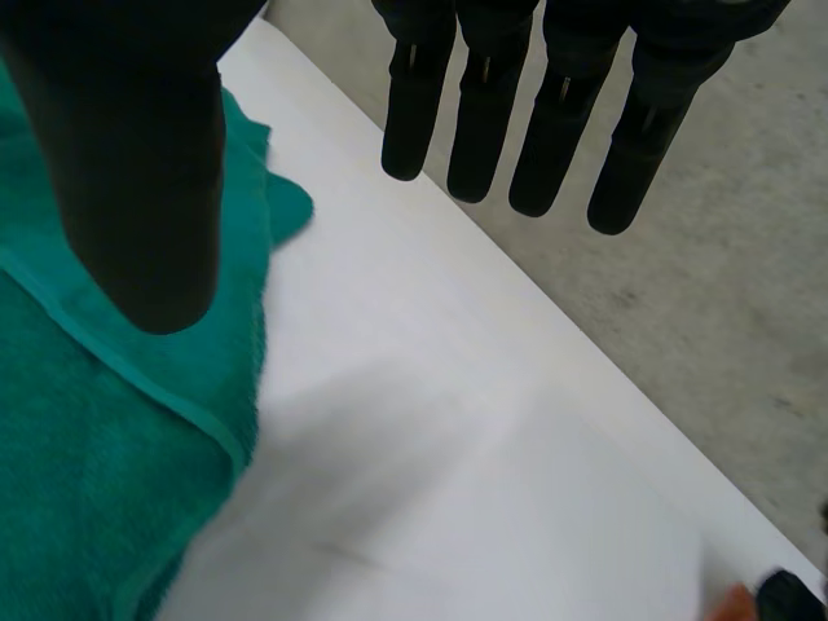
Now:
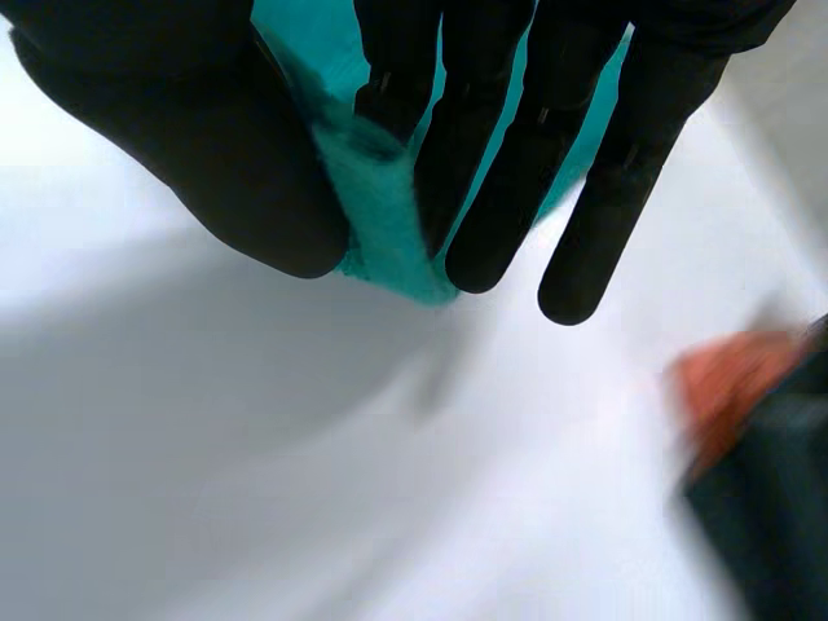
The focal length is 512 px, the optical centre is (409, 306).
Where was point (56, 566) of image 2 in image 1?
out of view
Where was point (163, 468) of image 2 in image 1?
out of view
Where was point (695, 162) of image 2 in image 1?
[609, 426]
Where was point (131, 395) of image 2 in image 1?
out of view
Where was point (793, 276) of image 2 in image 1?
[717, 502]
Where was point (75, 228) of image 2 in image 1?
out of view
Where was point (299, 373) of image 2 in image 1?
out of view
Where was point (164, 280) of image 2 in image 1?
out of view
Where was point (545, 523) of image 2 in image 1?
out of view
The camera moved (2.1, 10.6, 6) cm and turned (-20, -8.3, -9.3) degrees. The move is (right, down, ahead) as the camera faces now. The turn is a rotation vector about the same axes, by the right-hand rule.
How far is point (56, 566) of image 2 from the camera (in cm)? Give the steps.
Match in image 1: out of view, so can't triangulate
Depth ≈ 13.5 cm
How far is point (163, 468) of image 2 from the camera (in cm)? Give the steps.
Match in image 1: out of view, so can't triangulate
Depth ≈ 15.3 cm
